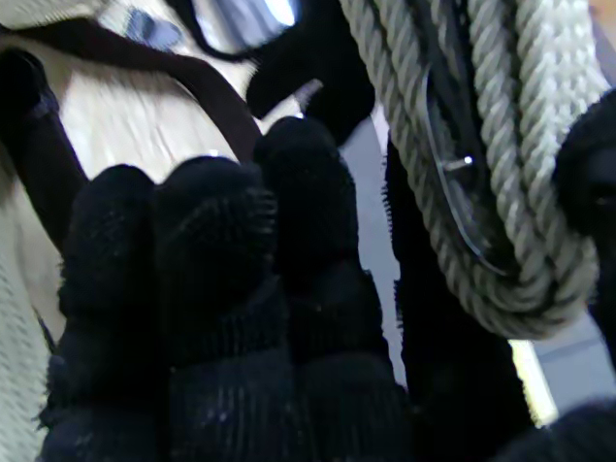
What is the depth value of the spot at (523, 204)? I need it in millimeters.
Around 92 millimeters.
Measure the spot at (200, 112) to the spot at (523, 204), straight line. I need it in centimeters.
Roughly 36.6 centimeters.
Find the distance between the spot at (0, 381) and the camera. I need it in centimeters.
About 17.9 centimeters.
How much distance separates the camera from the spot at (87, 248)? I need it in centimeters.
Depth: 9.1 centimeters.
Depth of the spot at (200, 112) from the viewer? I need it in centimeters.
The depth is 42.4 centimeters.
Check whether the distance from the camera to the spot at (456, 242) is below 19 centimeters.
yes
